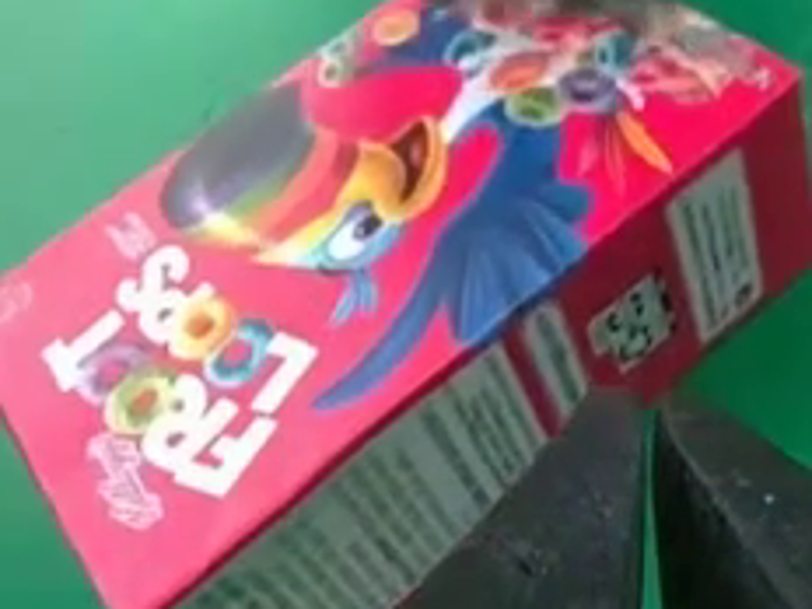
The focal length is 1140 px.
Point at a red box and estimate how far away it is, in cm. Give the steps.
Location: (474, 229)
Edge pixels: (72, 535), (750, 45)
Size in the image = √((750 − 72)² + (535 − 45)²) = 837 px
Real size ≈ 11.6 cm
Depth = focal length × real size / size in the image = 1140 × 11.6 / 837 = 15.8 cm
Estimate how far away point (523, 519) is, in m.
0.077
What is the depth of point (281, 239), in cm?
16.8
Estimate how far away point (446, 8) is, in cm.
19.3
